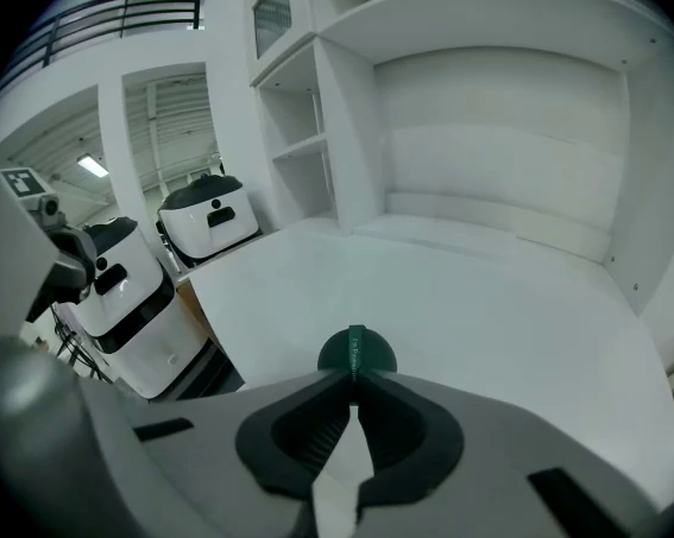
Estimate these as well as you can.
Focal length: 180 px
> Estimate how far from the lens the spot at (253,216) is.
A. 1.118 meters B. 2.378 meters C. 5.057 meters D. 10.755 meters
A.
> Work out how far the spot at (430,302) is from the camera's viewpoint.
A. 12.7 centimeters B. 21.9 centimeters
B.
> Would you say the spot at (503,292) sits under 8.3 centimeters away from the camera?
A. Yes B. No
B.
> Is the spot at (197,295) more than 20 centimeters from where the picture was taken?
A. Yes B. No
A.
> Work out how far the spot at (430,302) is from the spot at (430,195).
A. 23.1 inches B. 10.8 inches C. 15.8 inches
C.
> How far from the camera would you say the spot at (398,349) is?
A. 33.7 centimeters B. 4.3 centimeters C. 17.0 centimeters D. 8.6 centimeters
C.
